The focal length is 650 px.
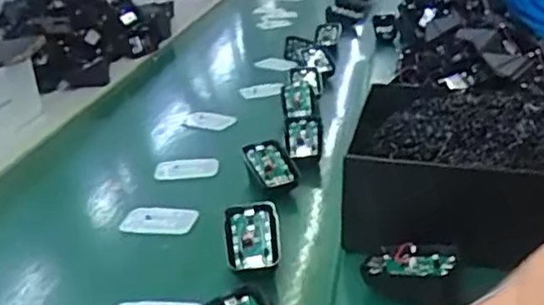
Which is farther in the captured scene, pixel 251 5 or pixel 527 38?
pixel 251 5

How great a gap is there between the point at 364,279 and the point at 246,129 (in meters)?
0.423

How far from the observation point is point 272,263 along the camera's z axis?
1.687 feet

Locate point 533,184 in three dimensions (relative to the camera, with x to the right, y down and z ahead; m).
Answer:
(0.194, 0.024, 0.481)

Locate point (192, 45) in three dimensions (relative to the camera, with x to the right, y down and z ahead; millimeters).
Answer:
(-165, -222, 1349)

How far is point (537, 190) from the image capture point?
483mm

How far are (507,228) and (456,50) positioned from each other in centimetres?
39.3

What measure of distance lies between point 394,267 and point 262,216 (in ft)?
0.438

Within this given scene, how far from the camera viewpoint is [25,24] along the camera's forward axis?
1.102 meters

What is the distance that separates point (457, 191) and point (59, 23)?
2.807 ft

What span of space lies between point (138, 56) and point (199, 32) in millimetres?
283

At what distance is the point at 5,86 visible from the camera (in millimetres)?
810

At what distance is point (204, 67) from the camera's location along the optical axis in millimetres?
1327

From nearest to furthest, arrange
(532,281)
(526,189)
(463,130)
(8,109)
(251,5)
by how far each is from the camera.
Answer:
(532,281) → (526,189) → (463,130) → (8,109) → (251,5)

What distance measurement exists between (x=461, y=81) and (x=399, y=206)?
0.313 meters

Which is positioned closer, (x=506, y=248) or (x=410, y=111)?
(x=506, y=248)

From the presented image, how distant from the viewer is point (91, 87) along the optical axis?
99.3cm

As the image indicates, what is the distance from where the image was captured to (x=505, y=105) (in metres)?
0.601

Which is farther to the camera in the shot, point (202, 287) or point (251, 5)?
point (251, 5)

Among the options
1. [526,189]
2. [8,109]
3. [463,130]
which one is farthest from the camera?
[8,109]

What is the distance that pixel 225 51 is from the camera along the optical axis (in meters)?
1.288

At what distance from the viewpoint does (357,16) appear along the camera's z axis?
1.388m

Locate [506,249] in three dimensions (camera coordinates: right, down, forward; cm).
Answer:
(18.2, 7.6, 50.4)
